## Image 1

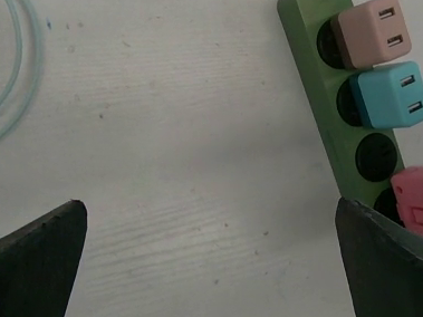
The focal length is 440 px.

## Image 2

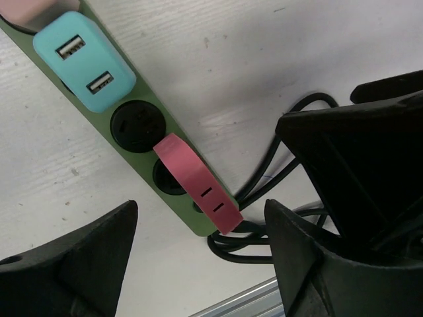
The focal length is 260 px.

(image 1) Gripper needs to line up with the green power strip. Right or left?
Right.
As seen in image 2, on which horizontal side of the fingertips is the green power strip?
Left.
